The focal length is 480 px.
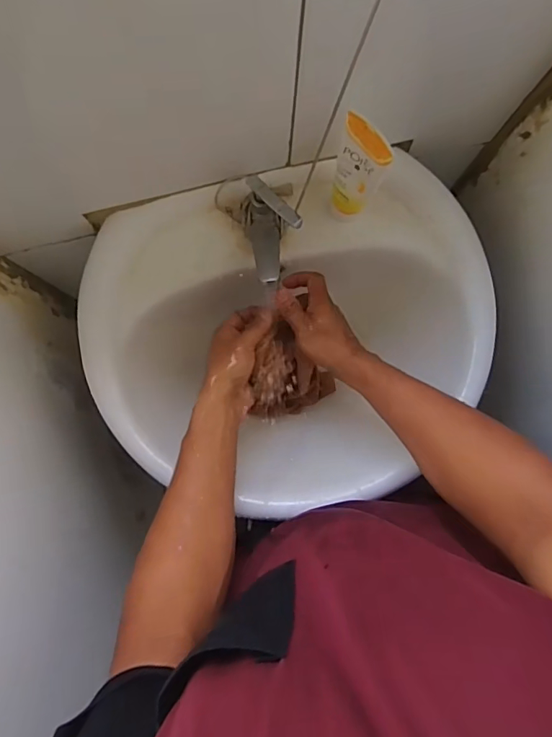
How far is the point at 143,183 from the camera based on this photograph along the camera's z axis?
546 millimetres

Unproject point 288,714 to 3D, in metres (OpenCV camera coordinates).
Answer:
(0.006, 0.171, 0.237)

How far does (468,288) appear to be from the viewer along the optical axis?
1.793 ft

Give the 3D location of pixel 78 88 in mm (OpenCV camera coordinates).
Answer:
(-196, -277, 473)

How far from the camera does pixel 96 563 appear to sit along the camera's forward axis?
1.960ft

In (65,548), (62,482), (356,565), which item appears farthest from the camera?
(62,482)

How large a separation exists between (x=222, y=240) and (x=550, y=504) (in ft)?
1.385

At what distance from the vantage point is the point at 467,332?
0.552 meters

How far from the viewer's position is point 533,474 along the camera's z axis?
355 millimetres

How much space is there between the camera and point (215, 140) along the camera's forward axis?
1.751 ft

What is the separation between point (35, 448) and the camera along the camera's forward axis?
1.894 feet

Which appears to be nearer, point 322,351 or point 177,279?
point 322,351

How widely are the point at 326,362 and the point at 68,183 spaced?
0.346m

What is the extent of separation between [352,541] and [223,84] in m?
0.468

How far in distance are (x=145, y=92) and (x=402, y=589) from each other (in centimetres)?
51.2

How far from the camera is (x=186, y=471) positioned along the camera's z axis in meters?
0.465

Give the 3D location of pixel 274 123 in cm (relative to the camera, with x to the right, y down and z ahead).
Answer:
(-0.1, -27.0, 52.8)

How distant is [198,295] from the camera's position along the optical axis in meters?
0.564

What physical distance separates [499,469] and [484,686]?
19.0 cm

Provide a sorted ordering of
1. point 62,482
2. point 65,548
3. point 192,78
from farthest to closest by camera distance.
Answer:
point 62,482
point 65,548
point 192,78

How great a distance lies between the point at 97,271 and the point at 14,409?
18.7cm

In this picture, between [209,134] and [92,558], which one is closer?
[209,134]

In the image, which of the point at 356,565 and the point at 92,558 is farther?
the point at 92,558
